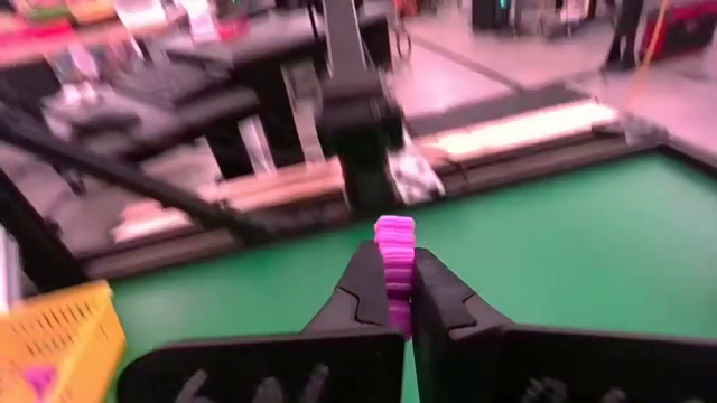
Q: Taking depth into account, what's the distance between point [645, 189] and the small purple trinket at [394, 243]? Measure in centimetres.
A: 42.5
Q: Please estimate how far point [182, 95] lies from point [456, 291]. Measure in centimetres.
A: 74.5
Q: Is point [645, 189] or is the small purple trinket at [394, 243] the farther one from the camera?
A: point [645, 189]
